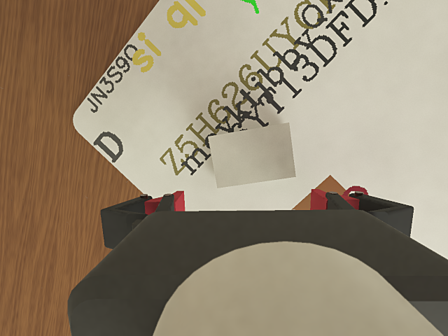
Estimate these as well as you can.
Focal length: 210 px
**Question:** Camera distance of the block seen at (253,155)?
**Answer:** 157 mm

**Question:** Tell me how far into the scene the spot at pixel (254,22) sits, measured from the camera.
**Answer:** 161 mm

**Question:** How far away does the spot at pixel (255,20) sit from the point where this was shot?
**Answer:** 161 mm

**Question:** Depth reading at the spot at pixel (281,69)?
**Answer:** 165 mm

**Question:** So is the spot at pixel (396,157) further from the camera than 70 mm, would you say?
**Answer:** yep

**Question:** Along the viewing direction, how far away is the spot at pixel (216,113)?
**Answer:** 175 mm

